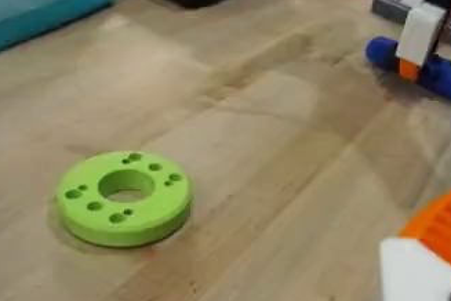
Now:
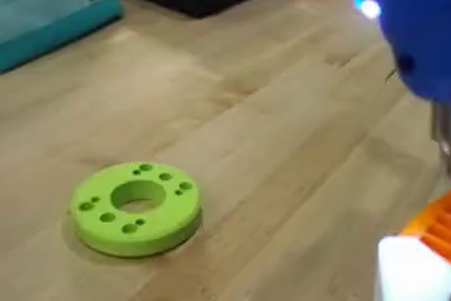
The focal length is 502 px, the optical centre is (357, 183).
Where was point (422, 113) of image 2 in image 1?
[412, 115]
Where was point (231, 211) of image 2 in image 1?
[220, 205]
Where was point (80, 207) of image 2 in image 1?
[67, 195]
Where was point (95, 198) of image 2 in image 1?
[83, 186]
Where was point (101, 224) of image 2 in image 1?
[88, 213]
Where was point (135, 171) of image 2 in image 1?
[124, 161]
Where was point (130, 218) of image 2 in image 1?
[118, 208]
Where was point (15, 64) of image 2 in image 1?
[2, 46]
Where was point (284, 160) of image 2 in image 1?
[275, 155]
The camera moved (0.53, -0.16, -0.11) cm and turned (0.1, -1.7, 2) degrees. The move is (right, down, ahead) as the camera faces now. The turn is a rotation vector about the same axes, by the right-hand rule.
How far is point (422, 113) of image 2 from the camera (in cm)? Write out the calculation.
Same point in image 1: (412, 115)
Lens distortion: small
Corrected for the turn = (412, 115) rotated by (-0.1, 1.7, -2) degrees = (425, 114)
Parallax in x = 425 - 422 = 3 px, too small to triangulate
Depth ≈ 59.1 cm
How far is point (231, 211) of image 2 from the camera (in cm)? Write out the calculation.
Same point in image 1: (220, 205)
Lens distortion: small
Corrected for the turn = (220, 205) rotated by (-0.1, 1.7, -2) degrees = (237, 210)
Parallax in x = 237 - 231 = 6 px, too small to triangulate
Depth ≈ 40.1 cm
